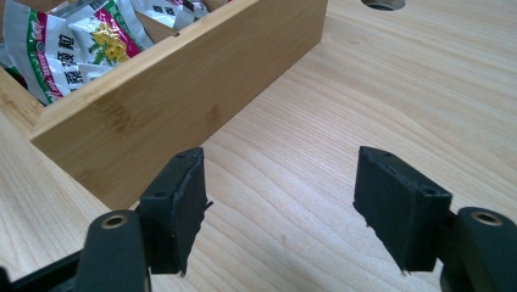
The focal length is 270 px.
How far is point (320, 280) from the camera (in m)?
0.133
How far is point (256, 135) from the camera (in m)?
0.189
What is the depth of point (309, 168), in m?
0.172
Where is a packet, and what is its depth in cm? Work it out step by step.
Pixel: (106, 27)
Edges: (80, 45), (136, 16)
Apparent size = √((136 − 80)² + (45 − 16)²) = 63 px
Physical size ≈ 3.5 cm
Depth = focal length × physical size / apparent size = 270 × 3.5 / 63 = 15.0 cm
